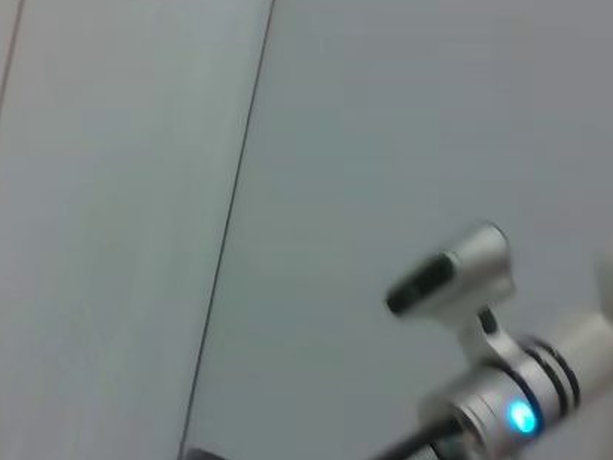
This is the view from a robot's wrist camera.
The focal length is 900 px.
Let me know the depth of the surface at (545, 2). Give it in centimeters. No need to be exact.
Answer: It's roughly 93cm from the lens.
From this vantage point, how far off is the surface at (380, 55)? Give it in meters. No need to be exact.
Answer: 0.96m from the camera.
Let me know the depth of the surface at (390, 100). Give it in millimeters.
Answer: About 947mm from the camera.
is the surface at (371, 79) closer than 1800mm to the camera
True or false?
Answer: true
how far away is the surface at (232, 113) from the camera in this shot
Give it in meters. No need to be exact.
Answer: The surface at (232, 113) sits about 0.95m away.
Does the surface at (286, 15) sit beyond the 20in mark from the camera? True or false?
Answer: true
